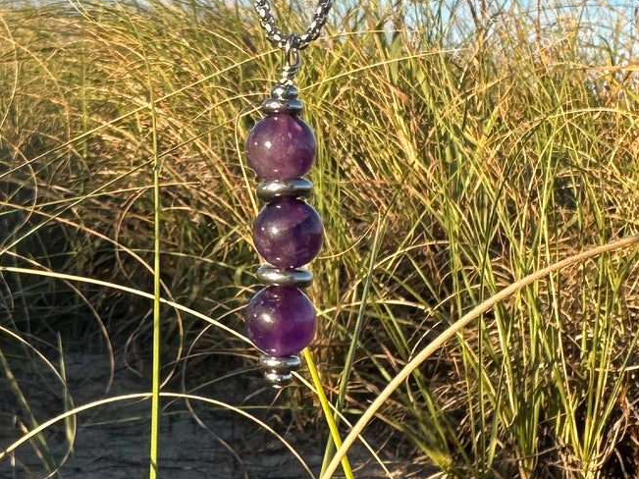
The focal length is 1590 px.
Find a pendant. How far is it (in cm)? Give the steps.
Location: (282, 233)
Endpoints: (282, 384), (286, 78)
Size in the image = sqrt((286 - 282)^2 + (384 - 78)^2) = 306 px
Actual size: about 4.2 cm
Depth = focal length * actual size / size in the image = 1590 * 4.2 / 306 = 21.8 cm
